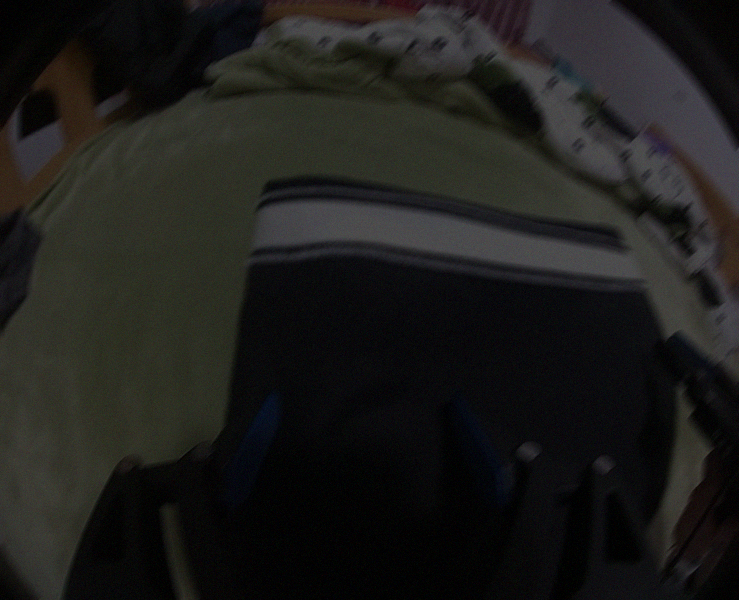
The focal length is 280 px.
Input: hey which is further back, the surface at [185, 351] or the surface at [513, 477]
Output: That would be the surface at [185, 351].
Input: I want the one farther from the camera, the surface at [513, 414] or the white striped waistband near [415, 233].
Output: I think the white striped waistband near [415, 233].
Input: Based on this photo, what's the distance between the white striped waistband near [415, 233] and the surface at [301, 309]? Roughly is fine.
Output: Around 0.07 meters, point to point.
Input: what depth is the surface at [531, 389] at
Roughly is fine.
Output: 0.12 meters or so.
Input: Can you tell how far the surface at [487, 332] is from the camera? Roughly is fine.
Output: Somewhere near 0.13 meters.
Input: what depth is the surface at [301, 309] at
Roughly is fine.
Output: 0.13 meters or so.
